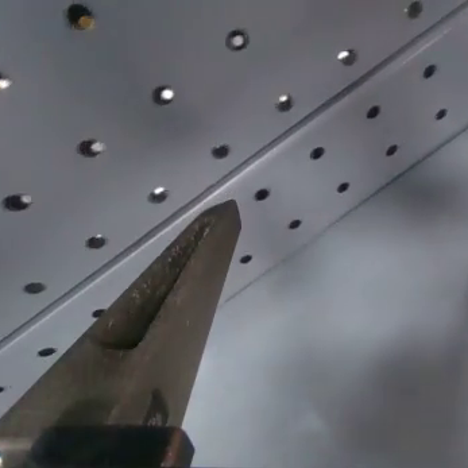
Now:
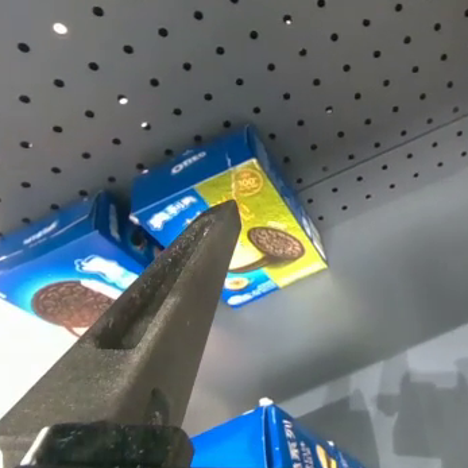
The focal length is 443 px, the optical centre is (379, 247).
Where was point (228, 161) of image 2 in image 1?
out of view
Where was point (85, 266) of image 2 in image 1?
out of view
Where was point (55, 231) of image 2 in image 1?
out of view
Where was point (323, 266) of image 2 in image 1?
out of view
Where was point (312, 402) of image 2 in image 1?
out of view
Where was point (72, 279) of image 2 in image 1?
out of view
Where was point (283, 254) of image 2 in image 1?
out of view
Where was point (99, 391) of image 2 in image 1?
on the gripper
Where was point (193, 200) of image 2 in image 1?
out of view
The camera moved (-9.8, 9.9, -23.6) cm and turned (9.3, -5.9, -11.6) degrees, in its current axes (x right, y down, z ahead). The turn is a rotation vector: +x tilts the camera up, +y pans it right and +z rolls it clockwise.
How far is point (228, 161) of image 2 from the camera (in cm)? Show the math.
In image 1: out of view, so can't triangulate
Estimated depth ≈ 31.6 cm
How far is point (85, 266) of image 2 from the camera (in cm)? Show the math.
In image 1: out of view, so can't triangulate
Estimated depth ≈ 33.2 cm
